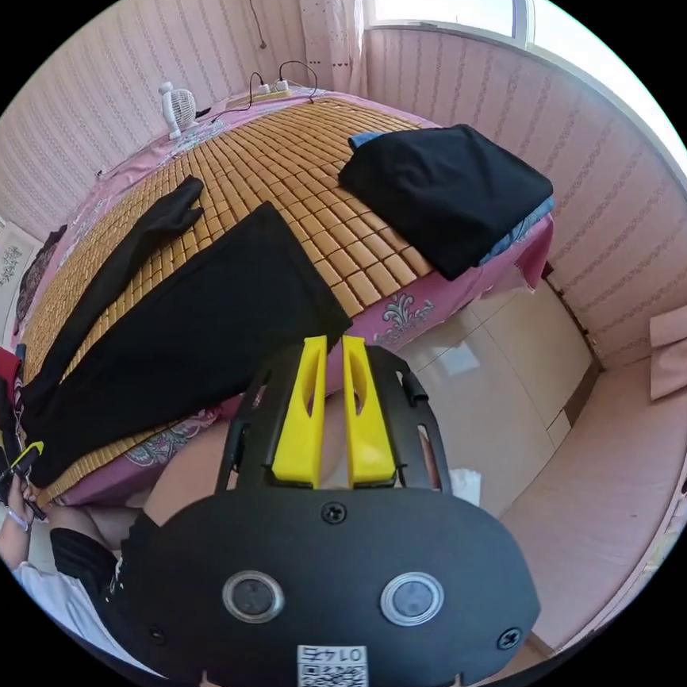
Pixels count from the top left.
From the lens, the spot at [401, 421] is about 7.3 cm away.
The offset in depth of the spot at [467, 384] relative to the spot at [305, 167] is 38.5 cm.
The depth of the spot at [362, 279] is 22.4 cm.
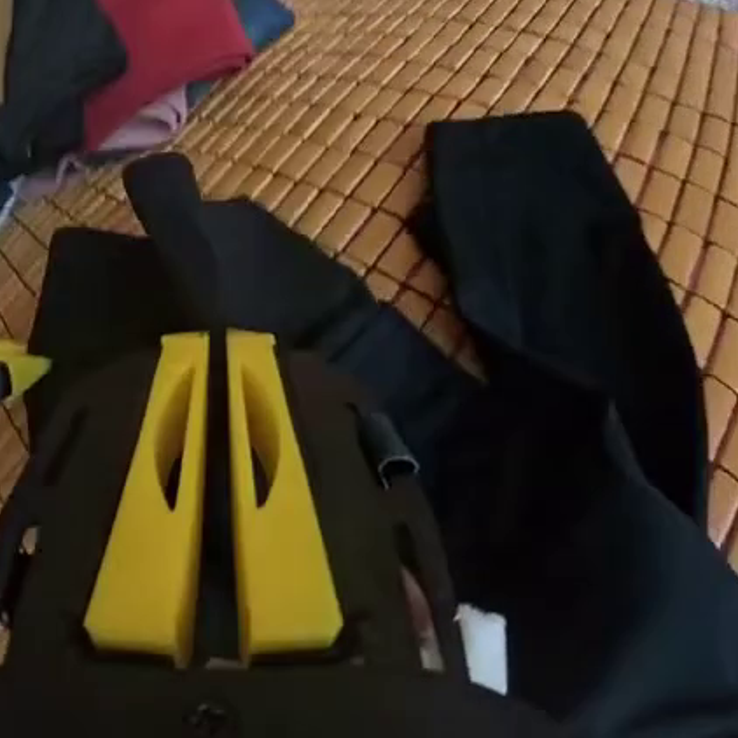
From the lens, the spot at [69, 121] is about 31.3 cm away.
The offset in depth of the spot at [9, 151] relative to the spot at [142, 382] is 20.8 cm.
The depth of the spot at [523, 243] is 25.1 cm.
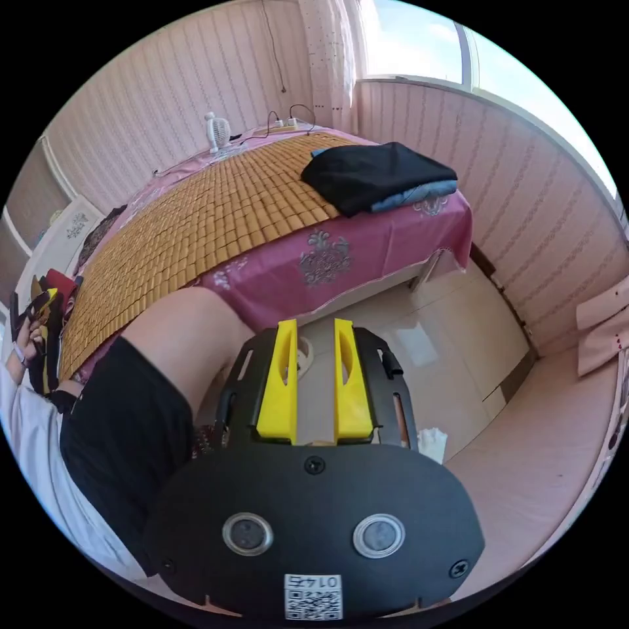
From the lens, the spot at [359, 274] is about 44.1 cm away.
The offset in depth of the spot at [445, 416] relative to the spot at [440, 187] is 29.1 cm.
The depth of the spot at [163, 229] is 38.2 cm.
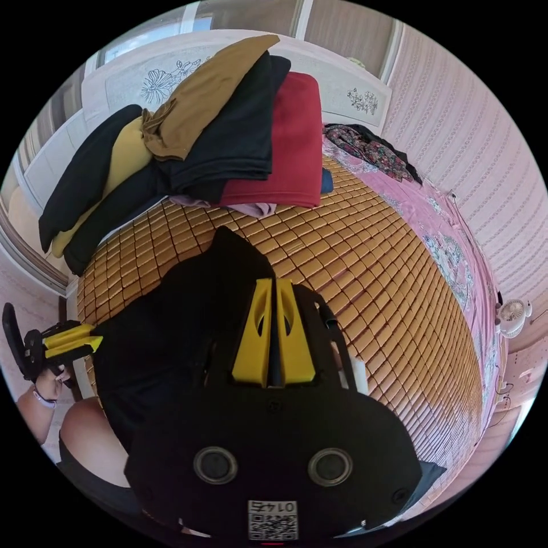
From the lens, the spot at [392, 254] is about 29.6 cm away.
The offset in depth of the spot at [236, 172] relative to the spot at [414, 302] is -9.8 cm.
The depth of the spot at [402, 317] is 24.0 cm.
